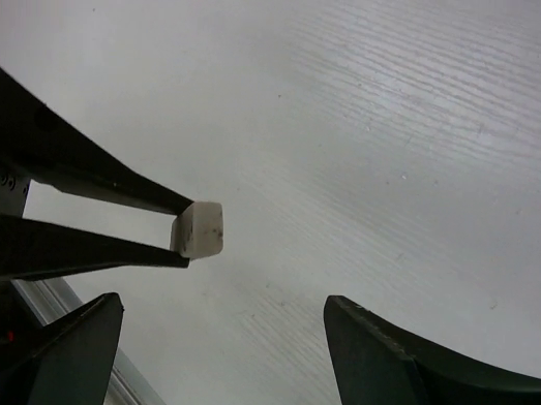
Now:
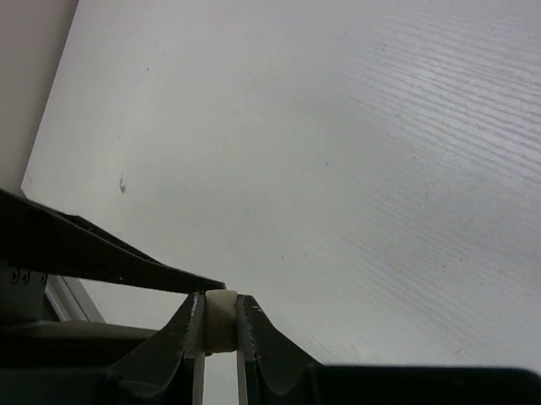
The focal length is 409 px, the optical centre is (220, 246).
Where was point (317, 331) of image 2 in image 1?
[273, 254]
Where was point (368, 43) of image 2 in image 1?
out of view
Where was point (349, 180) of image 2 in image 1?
[300, 110]
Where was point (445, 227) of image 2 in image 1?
[387, 147]
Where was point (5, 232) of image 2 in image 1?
moved
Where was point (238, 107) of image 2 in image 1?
[191, 45]
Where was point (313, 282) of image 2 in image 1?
[269, 209]
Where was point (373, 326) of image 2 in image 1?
[325, 244]
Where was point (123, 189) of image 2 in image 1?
hidden
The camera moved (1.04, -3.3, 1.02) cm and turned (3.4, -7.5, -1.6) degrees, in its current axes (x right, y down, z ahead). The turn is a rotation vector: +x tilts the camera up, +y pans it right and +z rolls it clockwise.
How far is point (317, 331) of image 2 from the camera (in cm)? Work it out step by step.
Same point in image 1: (273, 254)
Lens distortion: small
With the camera's turn undone = (273, 254) rotated by (-3.4, 7.5, 1.6) degrees = (328, 281)
Shift in y = 281 - 331 = -50 px
Pixels from centre = 281 - 246 = 35 px
Depth = (focal length * move down - pixels from centre * move ahead) / shift = (409 * (-3.3) - 35 * 1.02) / (-50) = (-1349.7 - 35.7) / (-50) = -1385.4 / (-50) = 27.7 cm
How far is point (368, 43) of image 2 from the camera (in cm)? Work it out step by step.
Same point in image 1: out of view, so can't triangulate
Depth: about 27.0 cm
